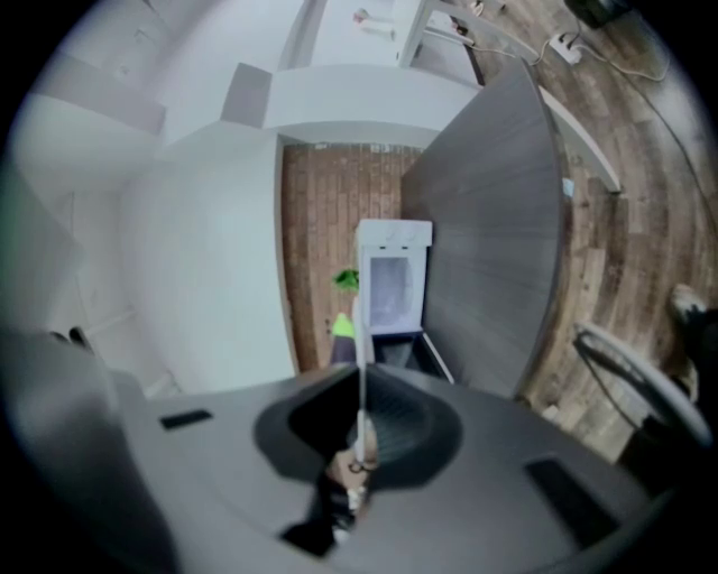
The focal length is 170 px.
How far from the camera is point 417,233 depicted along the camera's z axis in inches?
20.71

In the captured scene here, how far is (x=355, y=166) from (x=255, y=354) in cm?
125.7

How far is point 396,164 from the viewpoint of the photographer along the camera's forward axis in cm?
81.6

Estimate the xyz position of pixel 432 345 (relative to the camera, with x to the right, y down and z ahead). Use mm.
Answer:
(250, 219, 559)

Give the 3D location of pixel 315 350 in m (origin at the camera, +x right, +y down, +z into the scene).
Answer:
(-0.311, 0.442, 1.069)

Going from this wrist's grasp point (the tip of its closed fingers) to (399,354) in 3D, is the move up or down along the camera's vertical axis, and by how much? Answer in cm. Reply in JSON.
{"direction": "down", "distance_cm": 19.0}

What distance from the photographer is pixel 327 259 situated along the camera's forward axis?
36.64 inches

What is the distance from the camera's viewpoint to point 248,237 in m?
0.745

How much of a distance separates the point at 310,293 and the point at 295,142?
2.862ft

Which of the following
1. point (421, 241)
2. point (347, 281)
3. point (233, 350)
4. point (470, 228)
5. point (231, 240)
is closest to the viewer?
point (470, 228)

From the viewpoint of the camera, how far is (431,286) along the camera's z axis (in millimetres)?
572

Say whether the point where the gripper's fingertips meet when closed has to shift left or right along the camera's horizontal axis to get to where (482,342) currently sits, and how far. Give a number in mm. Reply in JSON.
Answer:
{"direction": "right", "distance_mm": 278}

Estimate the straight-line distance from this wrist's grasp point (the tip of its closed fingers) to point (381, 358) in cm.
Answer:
47.3

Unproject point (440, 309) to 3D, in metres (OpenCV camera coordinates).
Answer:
(0.253, 0.083, 0.518)

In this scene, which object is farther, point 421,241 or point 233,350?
point 233,350

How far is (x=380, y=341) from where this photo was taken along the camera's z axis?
597 mm

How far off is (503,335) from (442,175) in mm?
472

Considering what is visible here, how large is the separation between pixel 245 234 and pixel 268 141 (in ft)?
1.612

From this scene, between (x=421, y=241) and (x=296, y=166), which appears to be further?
(x=296, y=166)

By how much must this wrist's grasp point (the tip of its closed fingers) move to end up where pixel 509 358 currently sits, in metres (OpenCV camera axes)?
(0.285, 0.086, 0.137)

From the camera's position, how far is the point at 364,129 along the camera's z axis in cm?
65.9

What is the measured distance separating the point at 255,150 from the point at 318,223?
1.694ft

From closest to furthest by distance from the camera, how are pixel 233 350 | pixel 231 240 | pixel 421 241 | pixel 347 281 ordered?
pixel 421 241, pixel 347 281, pixel 231 240, pixel 233 350

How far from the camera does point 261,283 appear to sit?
805 mm

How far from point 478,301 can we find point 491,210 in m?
0.200

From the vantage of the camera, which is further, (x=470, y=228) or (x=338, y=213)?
(x=338, y=213)

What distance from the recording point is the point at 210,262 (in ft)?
2.490
